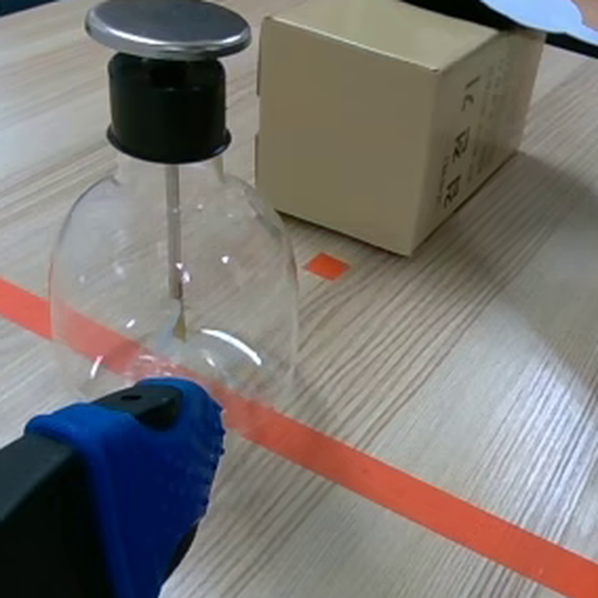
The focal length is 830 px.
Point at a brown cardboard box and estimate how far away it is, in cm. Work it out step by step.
Position in the image: (392, 102)
Edge pixels: (339, 230), (417, 9)
Apparent span = √((417 − 339)² + (230 − 9)²) = 234 px
Physical span ≈ 12.1 cm
Depth = focal length × physical span / apparent span = 830 × 12.1 / 234 = 42.9 cm
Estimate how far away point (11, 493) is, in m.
0.083
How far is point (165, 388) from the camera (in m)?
0.112
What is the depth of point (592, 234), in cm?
49.2
